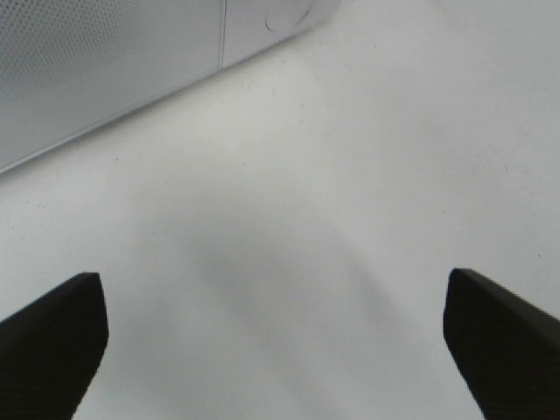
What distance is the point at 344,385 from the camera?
0.243 meters

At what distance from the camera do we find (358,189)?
29.1cm

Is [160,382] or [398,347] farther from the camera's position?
[398,347]

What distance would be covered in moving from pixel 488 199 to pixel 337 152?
112 millimetres

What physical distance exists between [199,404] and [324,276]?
3.84 inches

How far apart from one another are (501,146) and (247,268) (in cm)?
21.6

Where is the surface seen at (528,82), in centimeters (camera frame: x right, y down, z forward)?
(20.6, -8.9, 36.0)

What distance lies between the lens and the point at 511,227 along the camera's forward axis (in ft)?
0.986

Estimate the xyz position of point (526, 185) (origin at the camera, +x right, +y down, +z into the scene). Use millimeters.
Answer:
(180, -4, 317)

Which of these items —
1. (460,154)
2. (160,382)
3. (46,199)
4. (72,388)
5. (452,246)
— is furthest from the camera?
(460,154)

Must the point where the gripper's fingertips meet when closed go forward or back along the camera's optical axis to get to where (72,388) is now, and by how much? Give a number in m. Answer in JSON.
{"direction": "back", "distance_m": 0.019}

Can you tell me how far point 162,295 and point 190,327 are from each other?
0.90 inches

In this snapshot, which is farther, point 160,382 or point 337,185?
point 337,185

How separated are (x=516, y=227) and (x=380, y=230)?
101 millimetres

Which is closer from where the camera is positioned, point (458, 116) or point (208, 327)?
point (208, 327)

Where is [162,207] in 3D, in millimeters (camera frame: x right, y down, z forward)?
(-68, 10, 252)

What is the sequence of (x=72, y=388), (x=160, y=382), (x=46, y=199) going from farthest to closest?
1. (x=46, y=199)
2. (x=160, y=382)
3. (x=72, y=388)

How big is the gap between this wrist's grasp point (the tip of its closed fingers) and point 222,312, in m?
0.123

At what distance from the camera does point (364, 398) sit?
0.794 feet

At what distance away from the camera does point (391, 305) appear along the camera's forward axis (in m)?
0.263

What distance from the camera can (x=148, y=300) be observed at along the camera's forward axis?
0.231 m

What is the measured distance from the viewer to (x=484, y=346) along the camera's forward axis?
103mm

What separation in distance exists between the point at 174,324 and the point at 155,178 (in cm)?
8.7

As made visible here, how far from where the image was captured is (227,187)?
26.9cm

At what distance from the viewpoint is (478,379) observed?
106mm

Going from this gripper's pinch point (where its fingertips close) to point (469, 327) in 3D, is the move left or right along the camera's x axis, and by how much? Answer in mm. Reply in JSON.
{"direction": "right", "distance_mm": 48}

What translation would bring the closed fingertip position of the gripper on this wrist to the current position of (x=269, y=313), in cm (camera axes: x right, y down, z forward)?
(-0.5, 3.9, 12.8)
